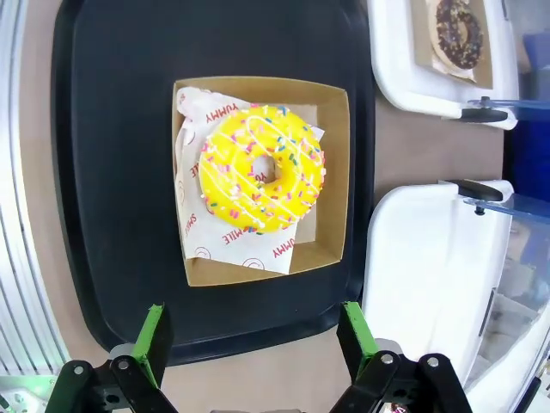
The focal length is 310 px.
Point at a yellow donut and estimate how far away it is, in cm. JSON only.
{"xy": [253, 206], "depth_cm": 21.1}
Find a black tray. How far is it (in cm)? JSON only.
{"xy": [123, 51], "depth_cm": 19.2}
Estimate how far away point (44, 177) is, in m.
0.190
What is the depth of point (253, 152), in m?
0.204
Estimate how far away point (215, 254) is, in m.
0.233
